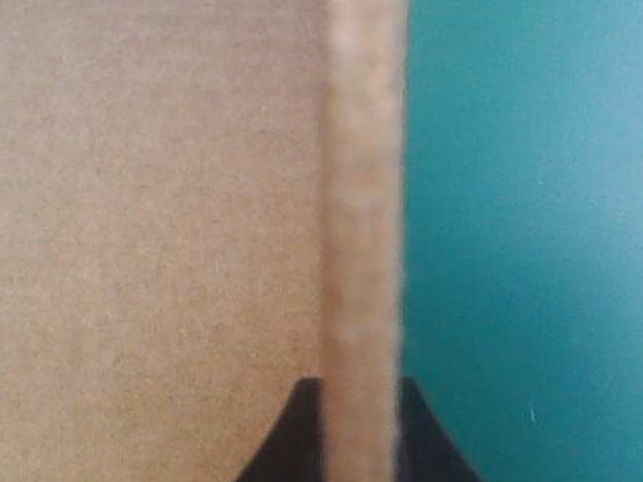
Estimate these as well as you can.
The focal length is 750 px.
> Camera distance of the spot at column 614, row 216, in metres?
Looks like 0.318 metres.
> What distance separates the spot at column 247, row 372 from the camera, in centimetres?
Looks like 16.1 centimetres.
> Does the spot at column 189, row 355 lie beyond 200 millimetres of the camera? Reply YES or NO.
NO
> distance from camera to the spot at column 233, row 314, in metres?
Close to 0.159 metres.
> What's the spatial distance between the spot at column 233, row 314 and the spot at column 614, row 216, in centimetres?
About 21.5 centimetres, straight-line.
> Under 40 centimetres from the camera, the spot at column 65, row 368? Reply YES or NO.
YES
